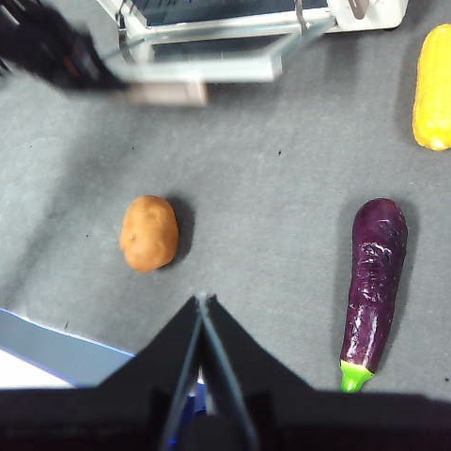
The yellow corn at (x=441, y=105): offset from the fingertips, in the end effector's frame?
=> 20.5 cm right, then 3.5 cm up, then 26.6 cm forward.
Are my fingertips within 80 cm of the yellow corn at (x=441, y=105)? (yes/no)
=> Yes.
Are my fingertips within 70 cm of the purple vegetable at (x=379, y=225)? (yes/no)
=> Yes.
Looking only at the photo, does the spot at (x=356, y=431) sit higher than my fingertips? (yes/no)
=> No.
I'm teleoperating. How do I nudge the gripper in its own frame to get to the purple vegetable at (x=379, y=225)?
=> 14.6 cm right, then 5.8 cm down, then 21.5 cm forward.
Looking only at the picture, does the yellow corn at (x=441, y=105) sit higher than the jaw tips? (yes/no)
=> Yes.
